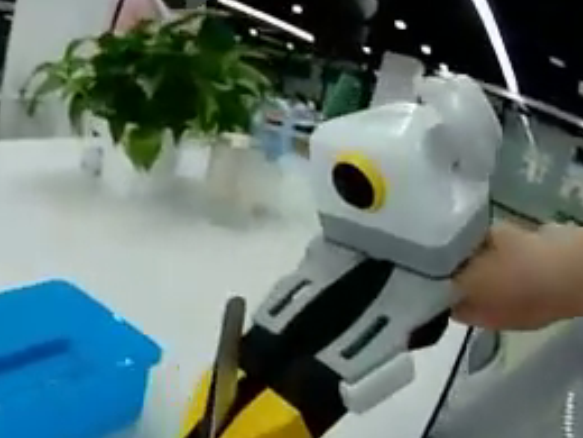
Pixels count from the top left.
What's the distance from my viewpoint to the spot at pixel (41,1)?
2807 mm
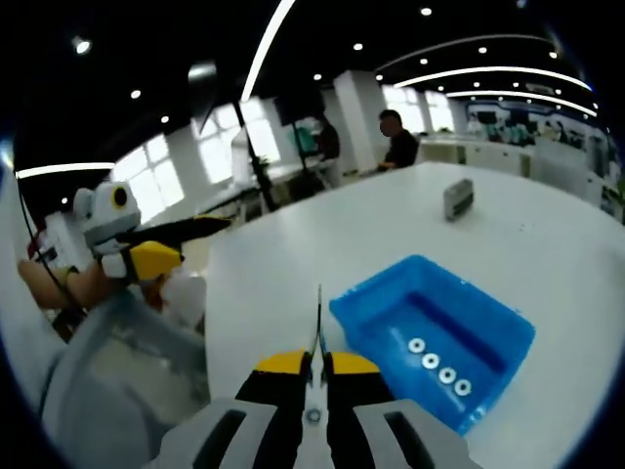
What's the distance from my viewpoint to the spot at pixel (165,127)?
2745 mm
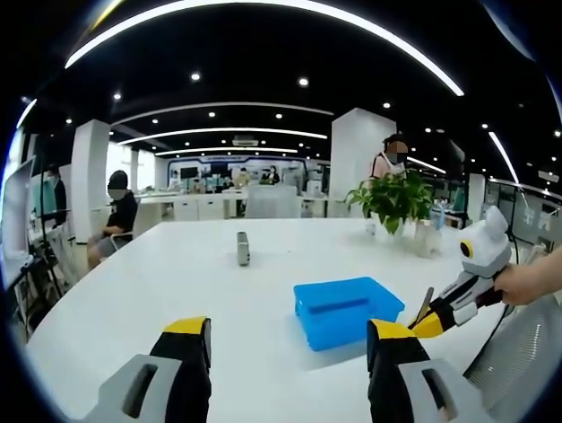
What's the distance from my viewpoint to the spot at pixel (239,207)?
3805 mm
